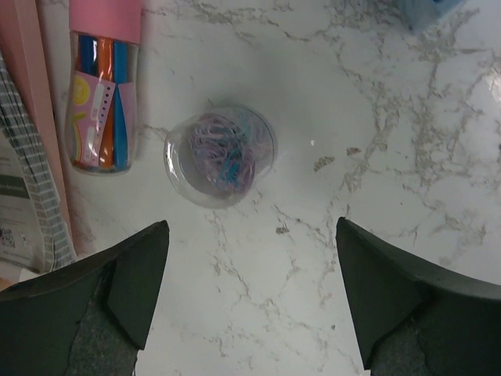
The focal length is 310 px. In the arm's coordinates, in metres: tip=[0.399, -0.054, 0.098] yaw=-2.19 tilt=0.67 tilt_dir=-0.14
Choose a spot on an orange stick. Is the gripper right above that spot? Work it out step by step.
Orange stick: pixel (105, 45)
Spot straight below the gripper: (291, 184)
Gap right in the image ~ -0.113 m
Gap up in the image ~ 0.093 m
Image right, in the arm's axes = (cos(yaw), sin(yaw)) = (cos(-2.19), sin(-2.19)) = (-0.580, -0.814)
Image up, in the arm's axes = (-sin(yaw), cos(yaw)) = (0.814, -0.580)
Move = gap right * image right + gap up * image up = -0.113 * (-0.580, -0.814) + 0.093 * (0.814, -0.580) = (0.141, 0.038) m
New position = tip + move = (0.399, -0.054) + (0.141, 0.038) = (0.540, -0.016) m
Length of the move = sqrt(0.141**2 + 0.038**2) = 0.146 m
Lined up (within 0.02 m)? 0.146 >= 0.02, so no
